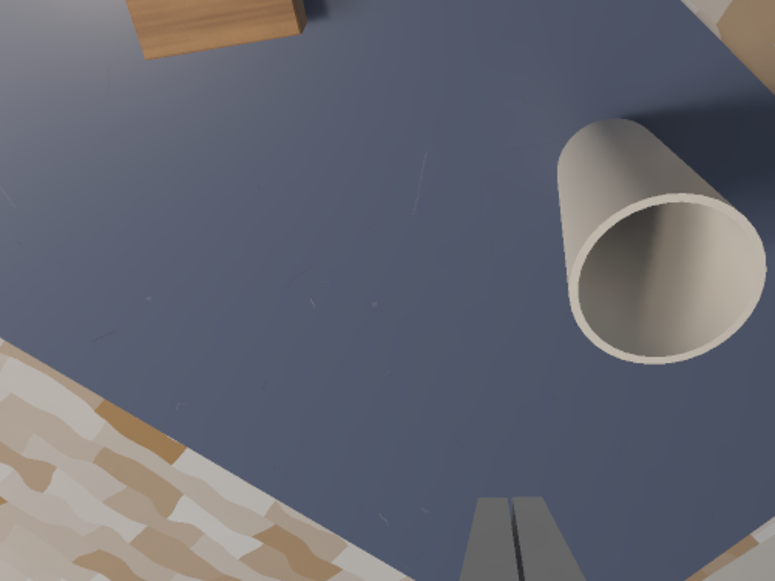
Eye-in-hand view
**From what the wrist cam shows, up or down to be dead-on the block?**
up

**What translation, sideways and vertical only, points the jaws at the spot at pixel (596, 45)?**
2 inches right; 0 inches up

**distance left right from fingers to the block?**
4 inches left

